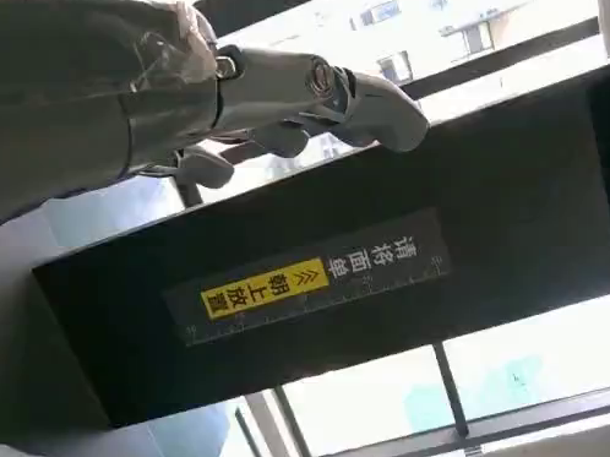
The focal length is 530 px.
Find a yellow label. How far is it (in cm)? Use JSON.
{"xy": [299, 278], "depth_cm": 35.7}
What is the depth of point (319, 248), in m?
0.350
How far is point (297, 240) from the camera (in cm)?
35.0
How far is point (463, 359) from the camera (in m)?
2.309
